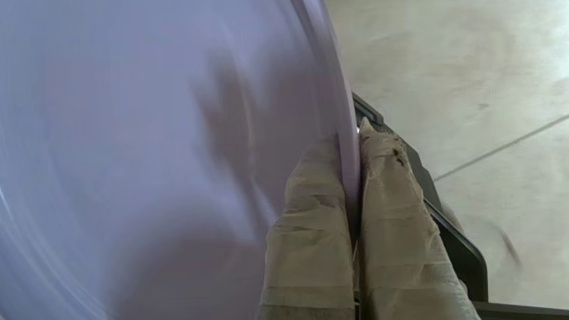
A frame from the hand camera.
From where the picture was taken, the small round pale lilac plate at <110, 148> is about 19.5 cm away.
The depth gap between the surface at <66, 104> and the farther surface at <425, 87> is 41.4 cm.
In camera coordinates, the surface at <167, 278> has a depth of 19.3 cm.
When the surface at <466, 54> and the surface at <130, 125> are compared by distance to the camera, the closer is the surface at <130, 125>.
In camera coordinates, the surface at <131, 264> has a depth of 19.9 cm.
Along the camera's viewing axis, the surface at <115, 306> is 20.1 cm out.
